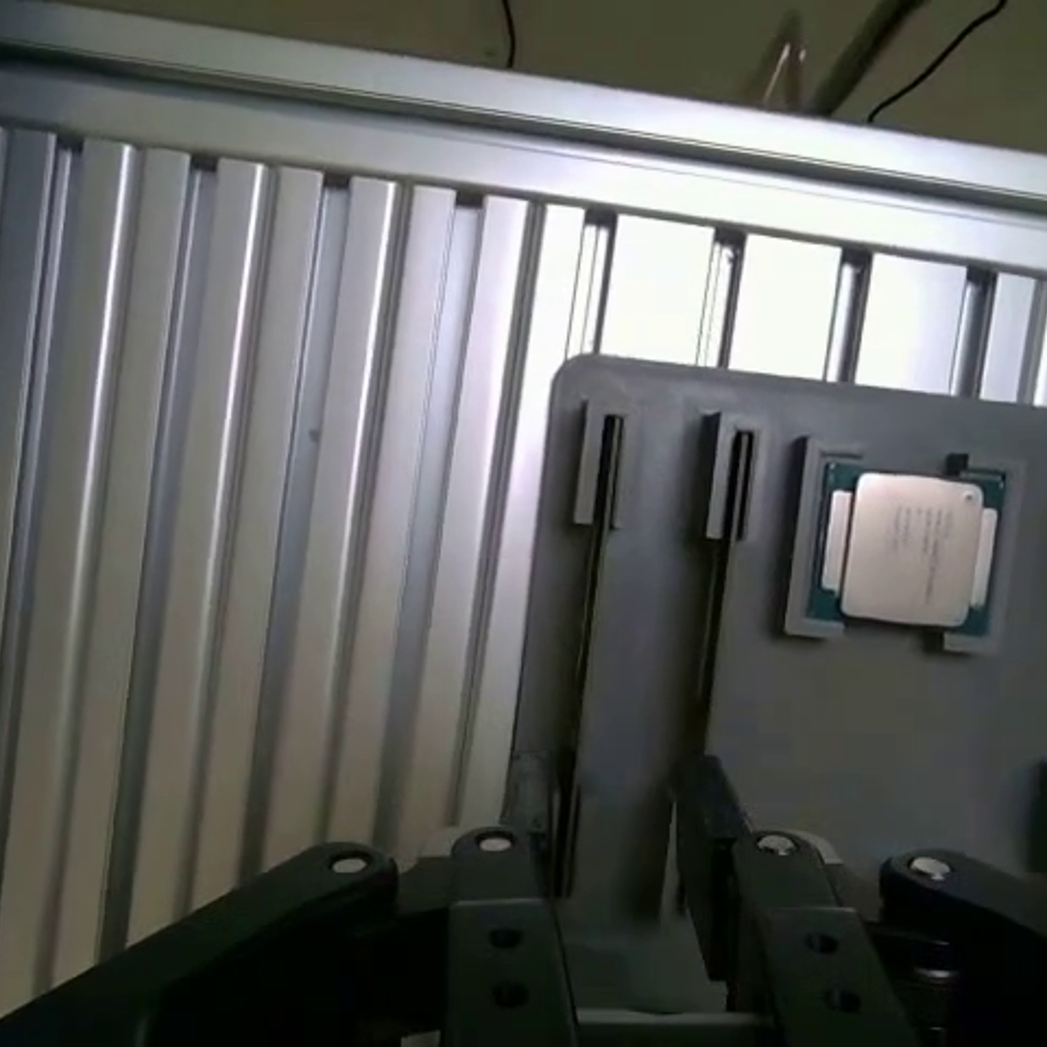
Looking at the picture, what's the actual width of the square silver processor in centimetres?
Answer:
4.7
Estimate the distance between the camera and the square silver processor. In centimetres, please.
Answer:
24.4
